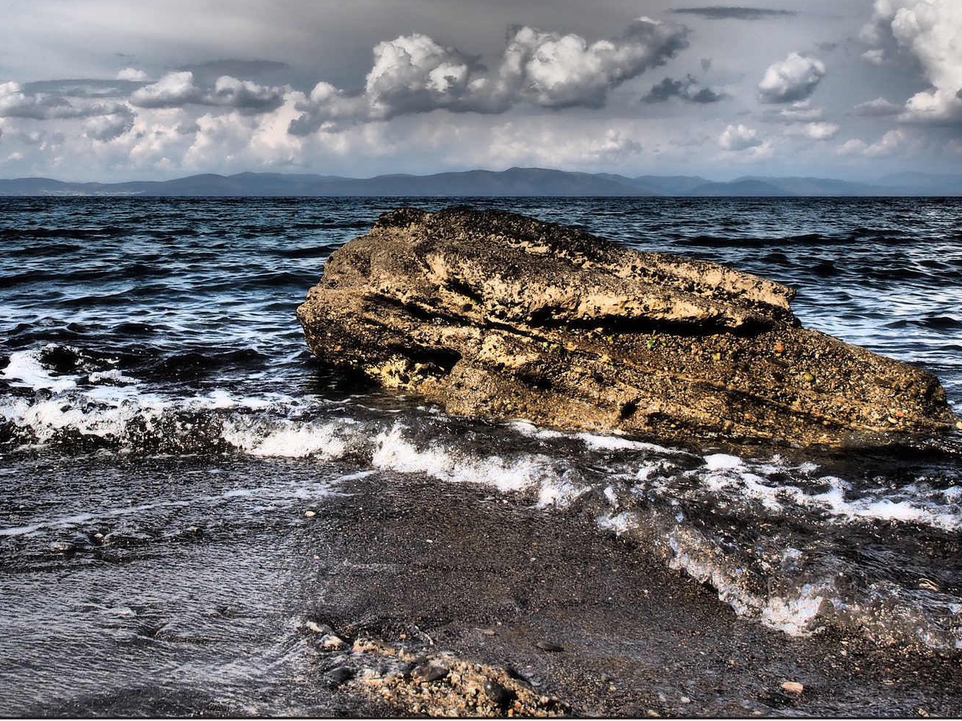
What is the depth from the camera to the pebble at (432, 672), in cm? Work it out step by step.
Edges: (411, 674), (448, 671)
Physical size across the view ~ 14.2 cm
Apparent size = sqrt((448 - 411)**2 + (674 - 671)**2) = 37 px
Focal length ~ 710 px
Distance = focal length * physical size / apparent size = 710 * 14.2 / 37 = 272.5 cm
